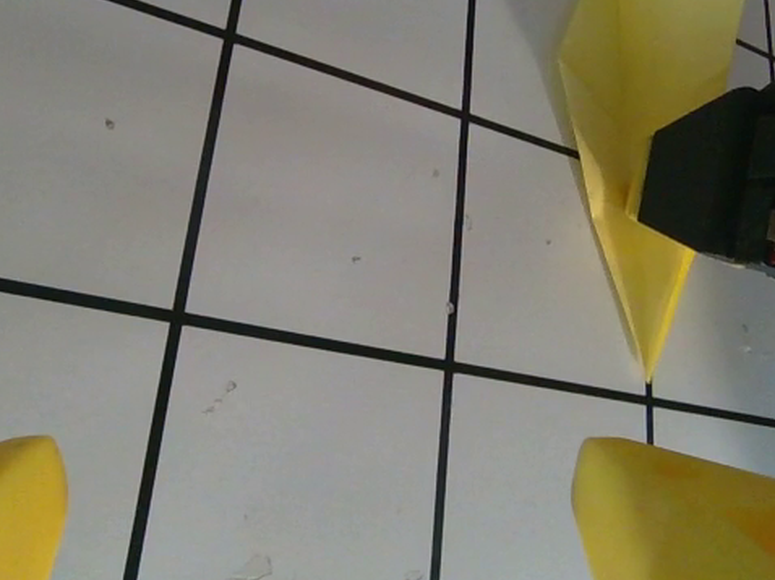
Taken left-right from the claw, the yellow paper seen at (652, 33) is located 0.154 m to the right.
In the wrist view, the vertical jog that puts the tool tip in line with the yellow paper seen at (652, 33) is 0.026 m up.
The axial distance from the jaws to the yellow paper seen at (652, 33) is 0.232 m.
